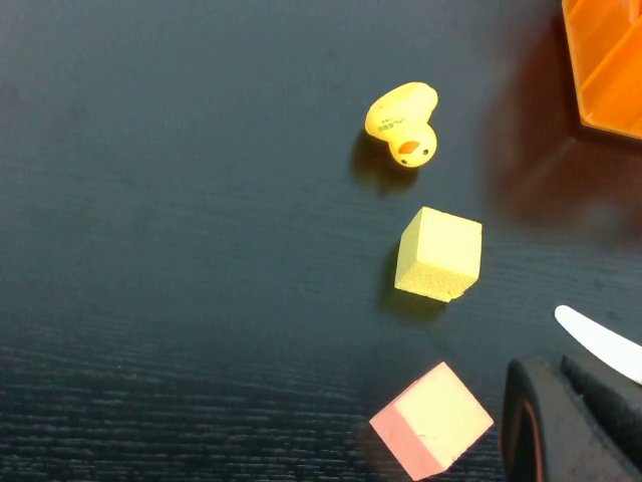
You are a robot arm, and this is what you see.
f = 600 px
distance from camera to the point at [42, 305] - 0.309 m
Distance (the point at [221, 45], the point at [42, 305]) - 0.220 m
range to the point at [217, 255] - 0.346 m
